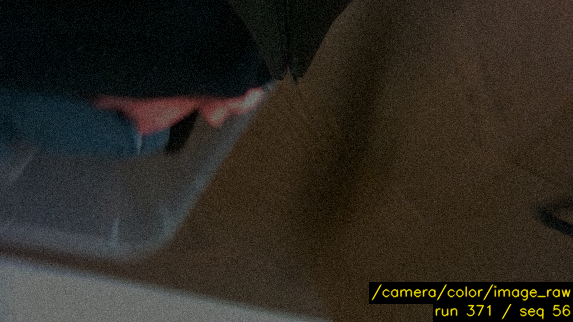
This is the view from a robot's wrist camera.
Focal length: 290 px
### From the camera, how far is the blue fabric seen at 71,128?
About 5.6 inches

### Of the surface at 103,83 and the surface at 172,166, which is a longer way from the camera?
The surface at 172,166

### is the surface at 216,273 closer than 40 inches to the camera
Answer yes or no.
Yes

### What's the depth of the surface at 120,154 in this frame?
About 6.6 inches

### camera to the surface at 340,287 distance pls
About 25.6 inches

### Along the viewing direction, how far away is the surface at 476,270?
About 24.7 inches

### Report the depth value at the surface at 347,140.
About 16.7 inches

